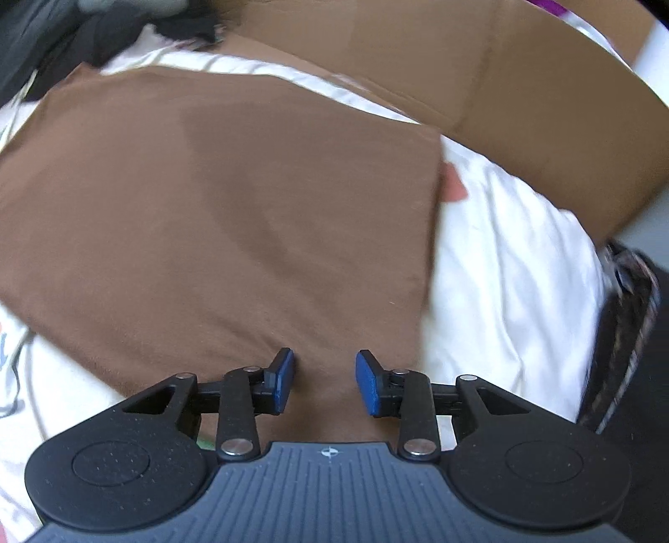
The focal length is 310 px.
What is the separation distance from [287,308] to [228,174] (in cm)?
11.6

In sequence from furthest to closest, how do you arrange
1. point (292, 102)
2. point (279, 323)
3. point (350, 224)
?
point (292, 102)
point (350, 224)
point (279, 323)

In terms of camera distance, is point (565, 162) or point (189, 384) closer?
point (189, 384)

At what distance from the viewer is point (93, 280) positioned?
0.148 meters

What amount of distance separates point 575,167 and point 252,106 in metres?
0.351

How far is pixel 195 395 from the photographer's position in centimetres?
8.4

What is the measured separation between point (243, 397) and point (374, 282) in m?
0.126

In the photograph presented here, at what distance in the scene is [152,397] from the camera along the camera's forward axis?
0.075 meters

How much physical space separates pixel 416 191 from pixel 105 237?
0.774 feet

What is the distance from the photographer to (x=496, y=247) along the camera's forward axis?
23.9 centimetres

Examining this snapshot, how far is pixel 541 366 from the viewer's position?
20.3 cm

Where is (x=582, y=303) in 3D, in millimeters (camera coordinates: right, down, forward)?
(232, 15, 226)

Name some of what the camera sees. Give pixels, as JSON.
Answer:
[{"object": "dark patterned cloth", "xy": [627, 334]}]

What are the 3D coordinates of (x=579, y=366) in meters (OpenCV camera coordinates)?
(0.206, 0.067, 0.197)

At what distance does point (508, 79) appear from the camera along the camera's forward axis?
0.810 ft

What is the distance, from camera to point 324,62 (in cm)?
39.1

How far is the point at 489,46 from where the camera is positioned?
227mm
